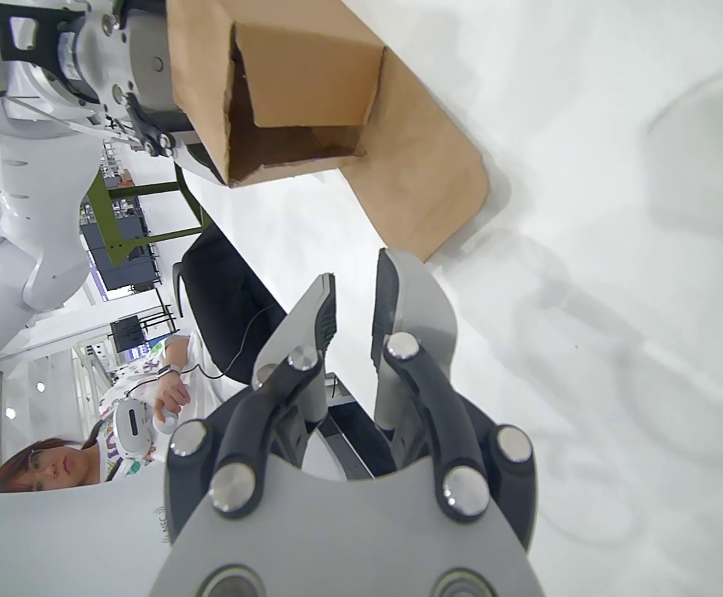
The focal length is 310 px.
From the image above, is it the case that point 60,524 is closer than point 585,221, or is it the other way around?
point 585,221

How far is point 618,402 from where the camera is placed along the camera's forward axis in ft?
0.41

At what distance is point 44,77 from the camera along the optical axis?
17.3cm

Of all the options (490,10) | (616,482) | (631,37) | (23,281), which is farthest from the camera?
(23,281)

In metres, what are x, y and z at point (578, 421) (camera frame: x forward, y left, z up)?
(0.144, -0.102, -0.058)

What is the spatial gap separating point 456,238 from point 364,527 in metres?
0.13

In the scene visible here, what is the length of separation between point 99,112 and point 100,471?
965mm

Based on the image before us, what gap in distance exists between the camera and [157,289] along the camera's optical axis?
5.30m

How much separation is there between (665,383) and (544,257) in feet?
0.21

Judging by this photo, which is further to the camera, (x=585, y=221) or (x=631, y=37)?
(x=585, y=221)

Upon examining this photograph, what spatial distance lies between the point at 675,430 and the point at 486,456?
0.10m

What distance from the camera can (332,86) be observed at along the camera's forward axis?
13.7 centimetres

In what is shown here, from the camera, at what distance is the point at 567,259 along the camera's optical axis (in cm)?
11.9

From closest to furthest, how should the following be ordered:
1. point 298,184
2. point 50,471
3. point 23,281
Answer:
1. point 298,184
2. point 23,281
3. point 50,471

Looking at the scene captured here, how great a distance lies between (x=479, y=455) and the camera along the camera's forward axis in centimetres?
6.6

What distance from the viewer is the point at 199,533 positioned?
0.176 ft

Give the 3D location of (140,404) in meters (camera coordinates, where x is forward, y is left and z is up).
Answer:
(0.833, 0.606, -0.288)

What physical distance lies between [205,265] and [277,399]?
27.14 inches

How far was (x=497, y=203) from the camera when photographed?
13.3 cm

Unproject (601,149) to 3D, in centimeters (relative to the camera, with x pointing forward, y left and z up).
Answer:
(9.6, -8.2, 5.1)

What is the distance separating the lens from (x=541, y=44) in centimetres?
9.5

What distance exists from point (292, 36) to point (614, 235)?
0.473 feet
